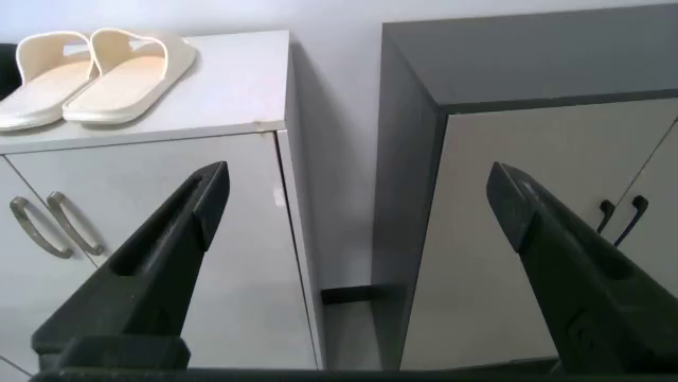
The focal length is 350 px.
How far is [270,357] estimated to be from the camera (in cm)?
69.3

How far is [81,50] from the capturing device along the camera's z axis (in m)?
0.476
